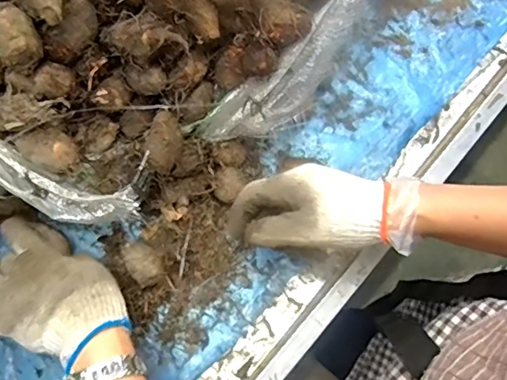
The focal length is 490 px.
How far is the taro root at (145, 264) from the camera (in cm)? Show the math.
Endpoints: (136, 241), (152, 285)
Physical size ≈ 4.9 cm
Size in pixels = √((152 - 136)² + (285 - 241)²) = 47 px
Depth = focal length × physical size / size in pixels = 490 × 4.9 / 47 = 51.1 cm
